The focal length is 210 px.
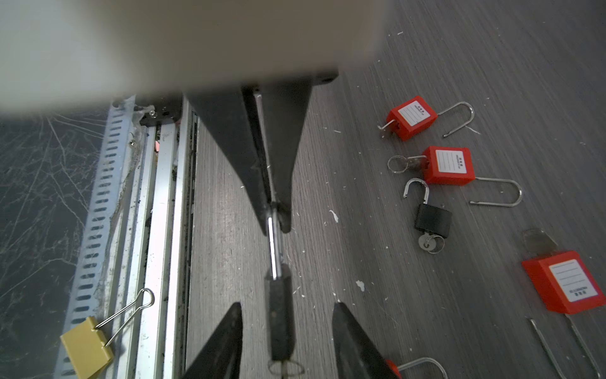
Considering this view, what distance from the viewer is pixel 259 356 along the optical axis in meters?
0.21

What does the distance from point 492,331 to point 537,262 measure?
3.05 inches

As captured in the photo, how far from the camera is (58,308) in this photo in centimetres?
24.3

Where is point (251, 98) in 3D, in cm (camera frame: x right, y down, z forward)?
(-1.5, -3.5, 8.5)

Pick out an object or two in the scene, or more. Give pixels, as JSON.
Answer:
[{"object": "key", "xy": [285, 367]}]

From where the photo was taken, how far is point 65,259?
0.26 meters

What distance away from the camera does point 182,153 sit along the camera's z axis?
30.4cm

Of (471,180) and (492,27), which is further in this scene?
(492,27)

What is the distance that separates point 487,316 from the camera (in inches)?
8.31

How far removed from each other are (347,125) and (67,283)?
0.40 meters

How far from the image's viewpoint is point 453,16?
351 mm

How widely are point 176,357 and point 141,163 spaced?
0.23m

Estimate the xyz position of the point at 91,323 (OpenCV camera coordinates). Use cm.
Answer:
(-20.9, 13.1, 22.3)

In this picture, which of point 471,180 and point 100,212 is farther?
point 100,212

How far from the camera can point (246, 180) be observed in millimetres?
95

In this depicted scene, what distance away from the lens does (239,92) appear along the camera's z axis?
0.08m

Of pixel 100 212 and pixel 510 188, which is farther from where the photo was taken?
pixel 100 212

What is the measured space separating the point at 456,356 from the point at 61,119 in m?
0.60
